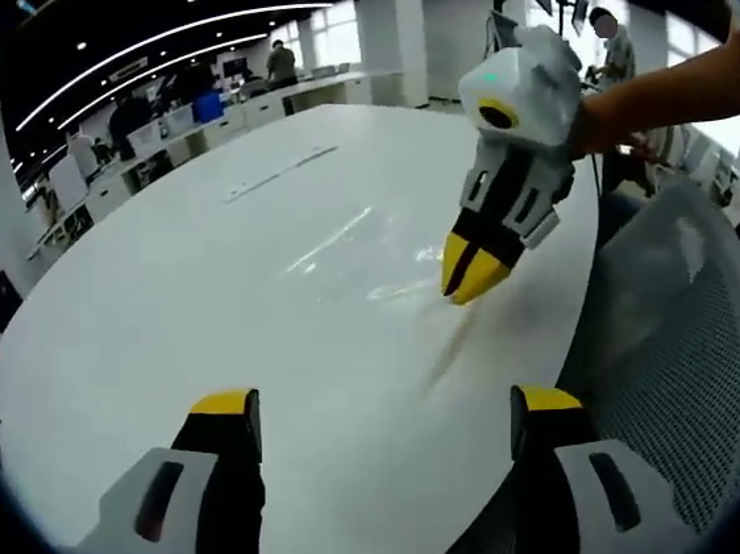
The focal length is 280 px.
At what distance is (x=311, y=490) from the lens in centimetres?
15.5

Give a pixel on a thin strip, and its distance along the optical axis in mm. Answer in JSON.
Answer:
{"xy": [275, 173], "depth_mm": 561}

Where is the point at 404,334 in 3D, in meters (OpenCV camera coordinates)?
(0.031, 0.052, 0.244)

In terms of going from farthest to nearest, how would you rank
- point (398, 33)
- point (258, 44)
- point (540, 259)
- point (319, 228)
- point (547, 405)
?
point (258, 44), point (398, 33), point (319, 228), point (540, 259), point (547, 405)

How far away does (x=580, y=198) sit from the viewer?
0.371 metres

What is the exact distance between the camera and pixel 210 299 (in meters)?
0.306

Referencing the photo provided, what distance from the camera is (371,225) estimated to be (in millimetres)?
370

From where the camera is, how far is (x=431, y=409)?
192 millimetres

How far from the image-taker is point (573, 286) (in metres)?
0.249

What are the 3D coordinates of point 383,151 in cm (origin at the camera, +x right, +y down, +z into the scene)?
(2.9, -27.3, 56.8)

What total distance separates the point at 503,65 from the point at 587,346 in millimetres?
254

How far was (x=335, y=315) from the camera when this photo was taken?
0.885 ft

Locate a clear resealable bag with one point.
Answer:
(375, 262)

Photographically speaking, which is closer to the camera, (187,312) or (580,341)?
(580,341)

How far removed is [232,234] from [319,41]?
252.20 inches

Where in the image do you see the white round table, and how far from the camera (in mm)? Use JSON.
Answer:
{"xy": [190, 288], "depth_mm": 324}

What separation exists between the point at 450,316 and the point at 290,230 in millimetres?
253

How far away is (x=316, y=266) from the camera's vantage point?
32.4cm

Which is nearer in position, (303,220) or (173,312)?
(173,312)

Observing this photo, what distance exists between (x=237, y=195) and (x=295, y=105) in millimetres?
3416
